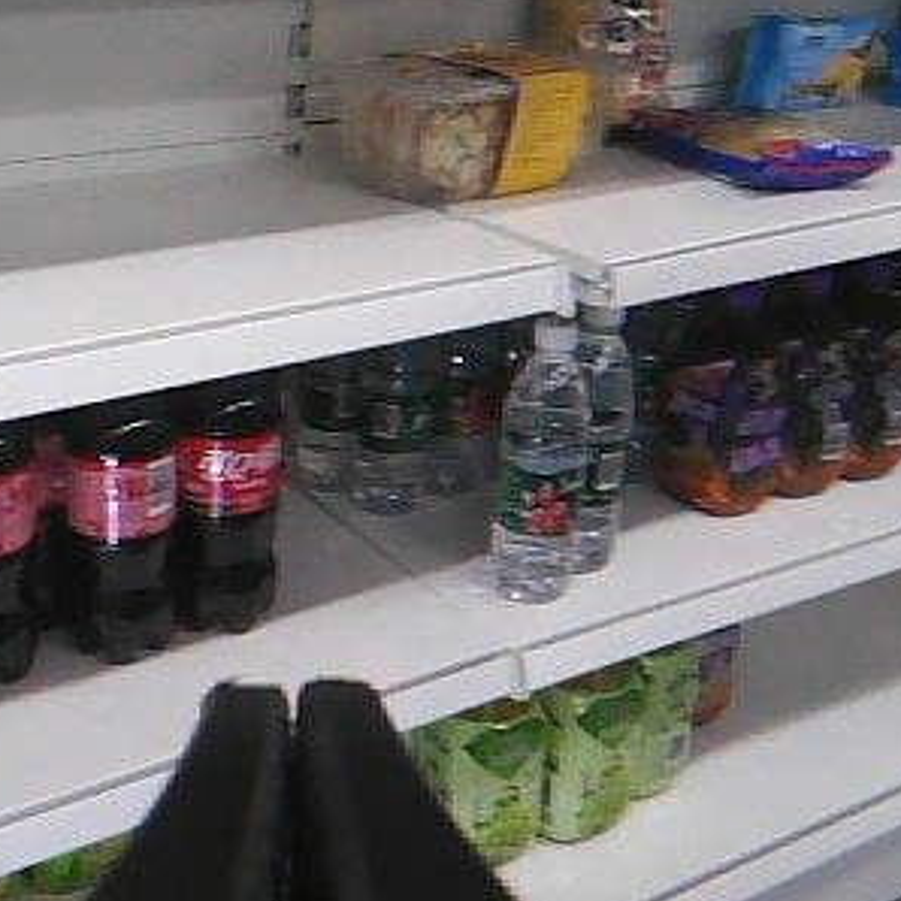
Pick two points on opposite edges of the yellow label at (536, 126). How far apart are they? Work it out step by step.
Physical size ~ 10.4 cm
Edge pixels: (513, 49), (553, 182)
Apparent size = sqrt((553 - 513)**2 + (182 - 49)**2) = 139 px
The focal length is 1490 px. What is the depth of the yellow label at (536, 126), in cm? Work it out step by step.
Depth = focal length * physical size / apparent size = 1490 * 10.4 / 139 = 111.5 cm
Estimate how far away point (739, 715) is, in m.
1.479
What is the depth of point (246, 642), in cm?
109.4
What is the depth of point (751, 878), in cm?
129.0
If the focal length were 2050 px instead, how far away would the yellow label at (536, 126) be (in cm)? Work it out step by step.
Depth = focal length * physical size / apparent size = 2050 * 10.4 / 139 = 153.4 cm
